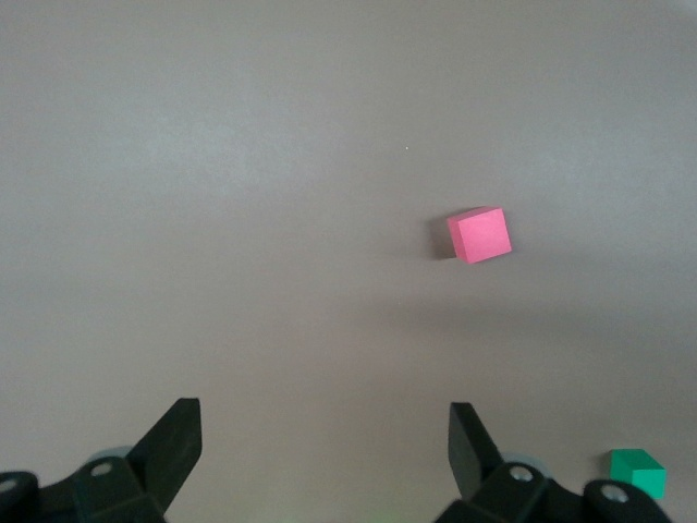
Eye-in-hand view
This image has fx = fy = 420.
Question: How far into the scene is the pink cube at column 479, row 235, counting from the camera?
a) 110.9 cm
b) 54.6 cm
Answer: b)

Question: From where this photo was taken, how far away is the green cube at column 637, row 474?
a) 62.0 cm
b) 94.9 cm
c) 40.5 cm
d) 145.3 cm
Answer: a)

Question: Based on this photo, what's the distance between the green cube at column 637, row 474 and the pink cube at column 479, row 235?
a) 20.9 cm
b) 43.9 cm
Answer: b)

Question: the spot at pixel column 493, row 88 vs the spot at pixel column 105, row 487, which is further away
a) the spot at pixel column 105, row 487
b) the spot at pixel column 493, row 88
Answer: b)

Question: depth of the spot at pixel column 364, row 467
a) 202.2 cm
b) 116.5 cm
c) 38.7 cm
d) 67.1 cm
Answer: d)

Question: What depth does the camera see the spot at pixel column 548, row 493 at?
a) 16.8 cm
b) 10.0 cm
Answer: b)

